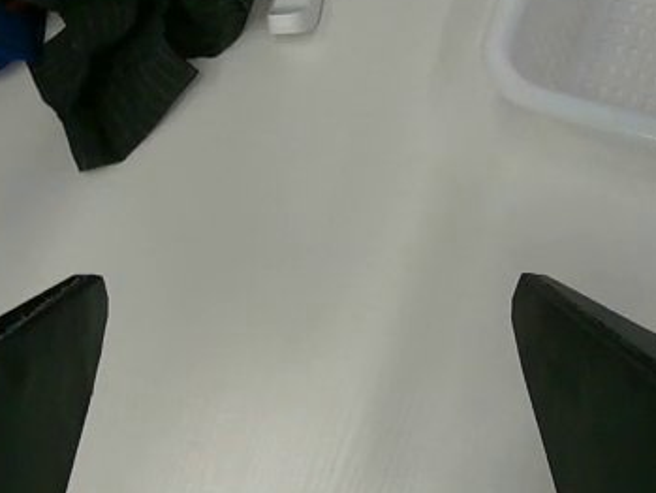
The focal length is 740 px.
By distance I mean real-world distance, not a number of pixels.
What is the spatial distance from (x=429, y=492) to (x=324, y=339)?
109 mm

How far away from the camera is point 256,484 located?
462 millimetres

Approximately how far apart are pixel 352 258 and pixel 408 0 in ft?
0.640

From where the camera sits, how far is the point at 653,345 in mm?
104

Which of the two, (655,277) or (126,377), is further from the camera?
(126,377)

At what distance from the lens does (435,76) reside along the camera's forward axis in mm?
503

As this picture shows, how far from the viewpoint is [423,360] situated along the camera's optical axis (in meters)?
0.455

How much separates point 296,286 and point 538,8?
228mm

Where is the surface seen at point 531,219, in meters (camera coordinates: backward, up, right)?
(-0.461, 0.017, 0.126)

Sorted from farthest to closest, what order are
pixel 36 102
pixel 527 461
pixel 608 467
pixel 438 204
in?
pixel 36 102, pixel 438 204, pixel 527 461, pixel 608 467

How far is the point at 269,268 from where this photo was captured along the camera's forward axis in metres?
0.497

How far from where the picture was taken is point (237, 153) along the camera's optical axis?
526 millimetres

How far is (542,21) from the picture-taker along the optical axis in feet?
1.372

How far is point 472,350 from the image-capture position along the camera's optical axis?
0.450 m

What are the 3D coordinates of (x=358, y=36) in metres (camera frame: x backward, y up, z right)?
(-0.527, 0.153, 0.022)

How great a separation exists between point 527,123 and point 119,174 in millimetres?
296

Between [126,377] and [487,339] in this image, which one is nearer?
[487,339]

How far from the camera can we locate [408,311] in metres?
0.465

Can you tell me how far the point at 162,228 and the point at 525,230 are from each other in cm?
25.0

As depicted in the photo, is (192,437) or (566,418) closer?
(566,418)

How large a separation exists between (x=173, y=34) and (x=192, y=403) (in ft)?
0.887

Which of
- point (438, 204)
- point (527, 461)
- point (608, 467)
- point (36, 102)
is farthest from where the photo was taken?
point (36, 102)

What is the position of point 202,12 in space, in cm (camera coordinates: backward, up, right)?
(-53.2, 17.3, -9.3)
